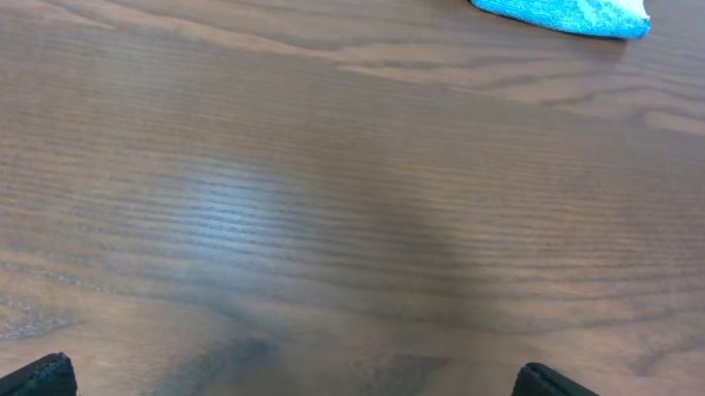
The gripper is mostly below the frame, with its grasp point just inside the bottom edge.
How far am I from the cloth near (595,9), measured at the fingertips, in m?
roughly 0.403 m

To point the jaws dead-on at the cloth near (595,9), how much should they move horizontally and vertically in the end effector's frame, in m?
right: 0.235 m, up: 0.083 m

